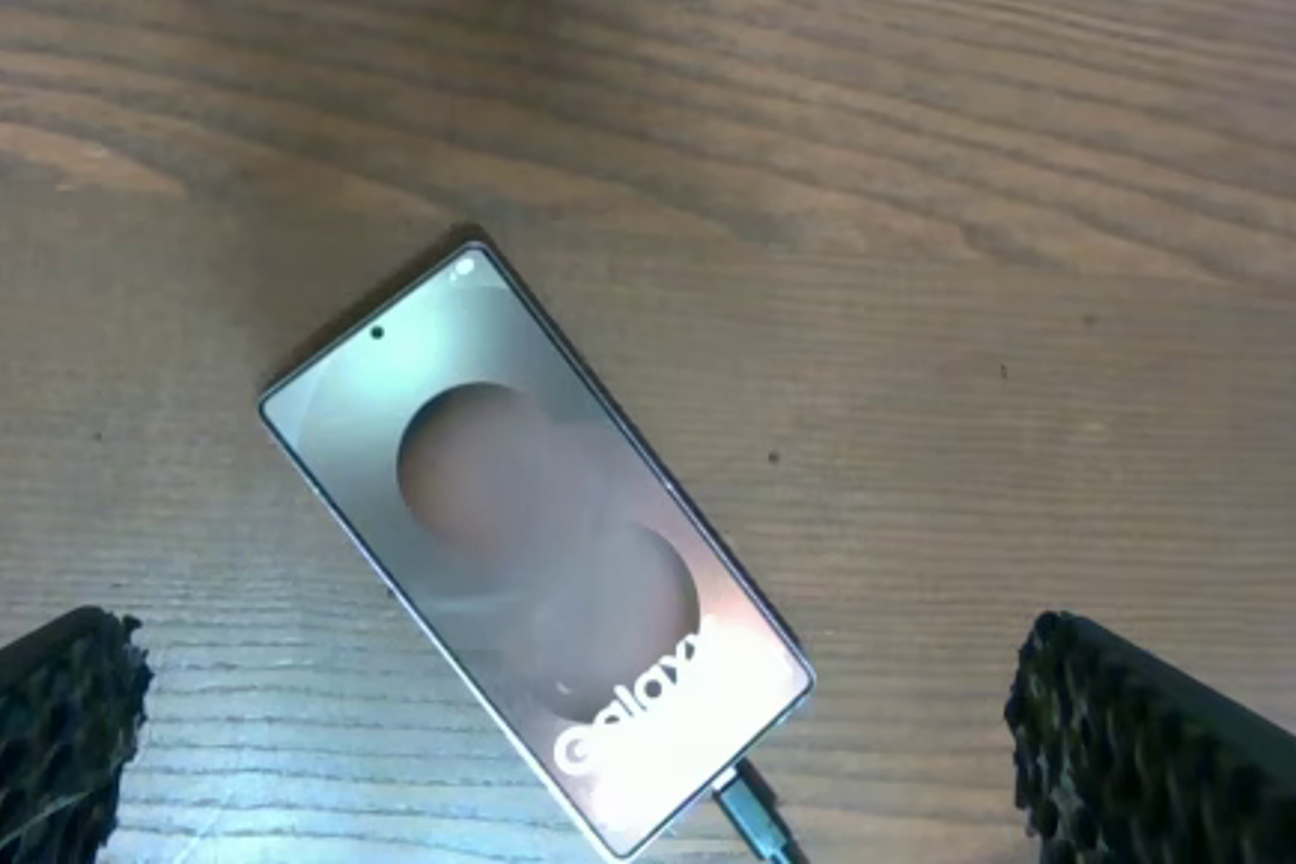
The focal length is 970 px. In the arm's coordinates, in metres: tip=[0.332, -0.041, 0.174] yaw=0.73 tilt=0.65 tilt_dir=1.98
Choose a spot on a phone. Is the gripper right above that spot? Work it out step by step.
Phone: pixel (475, 460)
Going straight down, the gripper lands at: (432, 544)
Offset right in the picture ≈ 0.011 m
Offset up in the picture ≈ 0.024 m
Picture right, in the arm's axes = (cos(yaw), sin(yaw)) = (cos(0.73), sin(0.73)) = (0.745, 0.667)
Picture up, in the arm's axes = (-sin(yaw), cos(yaw)) = (-0.667, 0.745)
Move = offset right × picture right + offset up × picture up = 0.011 × (0.745, 0.667) + 0.024 × (-0.667, 0.745) = (-0.008, 0.025) m
Goal = tip + move = (0.332, -0.041) + (-0.008, 0.025) = (0.324, -0.016) m
Distance to move = √((-0.008)² + 0.025²) = 0.026 m
Lined up (within 0.02 m)? 0.026 ≥ 0.02, so no
